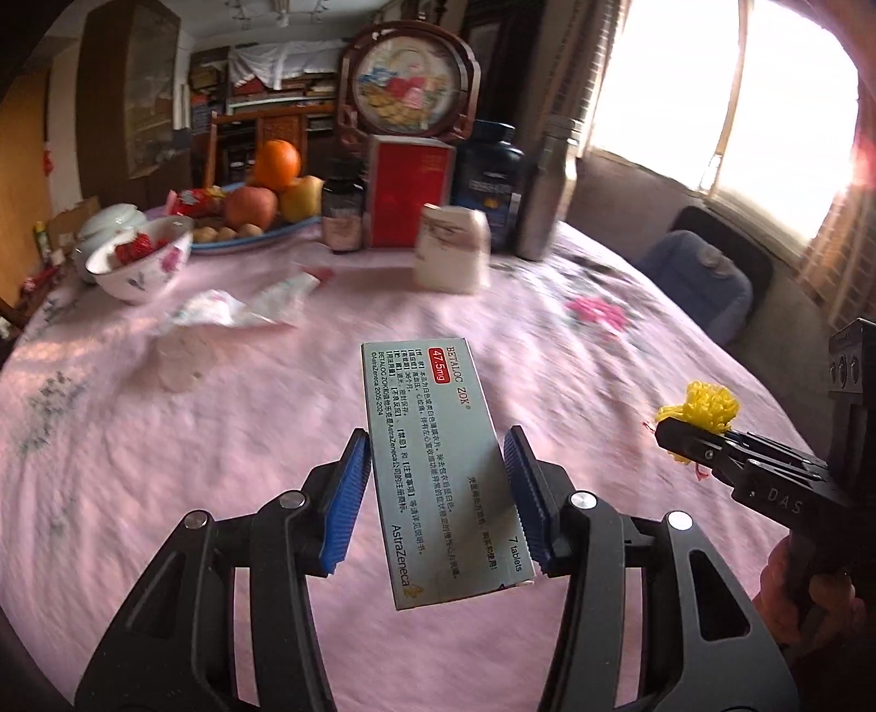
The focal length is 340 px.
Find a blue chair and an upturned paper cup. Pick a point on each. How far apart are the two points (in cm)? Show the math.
Blue chair: at (696, 285), depth ≈ 80.7 cm
Upturned paper cup: at (452, 255), depth ≈ 32.5 cm
Offset across the image ≈ 79.2 cm
Depth offset = 80.7 − 32.5 = 48.2 cm
Distance = √(offset across the image² + depth offset²) = √(79.2² + 48.2²) = 92.7 cm
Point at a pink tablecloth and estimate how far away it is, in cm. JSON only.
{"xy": [247, 466], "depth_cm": 17.5}
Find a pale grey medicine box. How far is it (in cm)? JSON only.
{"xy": [438, 466], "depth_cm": 11.2}
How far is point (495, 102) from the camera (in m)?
1.348
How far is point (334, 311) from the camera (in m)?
0.302
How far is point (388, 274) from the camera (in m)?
0.361
